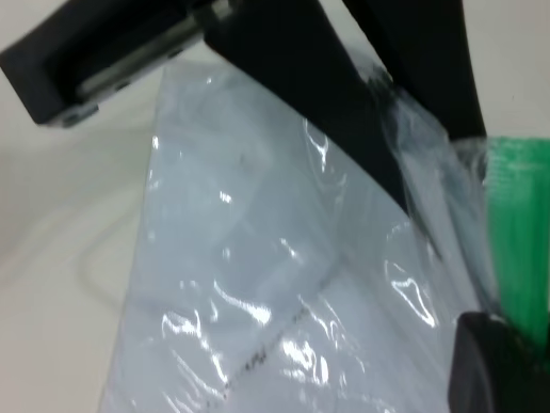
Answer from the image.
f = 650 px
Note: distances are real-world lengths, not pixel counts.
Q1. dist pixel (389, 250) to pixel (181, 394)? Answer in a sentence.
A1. The distance is about 10.0 cm.

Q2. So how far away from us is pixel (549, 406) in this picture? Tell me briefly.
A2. 9.8 cm from the camera.

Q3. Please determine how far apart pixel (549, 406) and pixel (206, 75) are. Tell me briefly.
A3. Estimated: 25.9 cm.

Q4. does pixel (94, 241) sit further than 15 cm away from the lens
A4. yes

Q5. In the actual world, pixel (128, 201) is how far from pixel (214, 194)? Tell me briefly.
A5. 5.2 cm

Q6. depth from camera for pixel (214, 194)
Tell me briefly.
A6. 29.6 cm or so.

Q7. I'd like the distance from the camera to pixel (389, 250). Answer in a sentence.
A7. The depth is 25.1 cm.

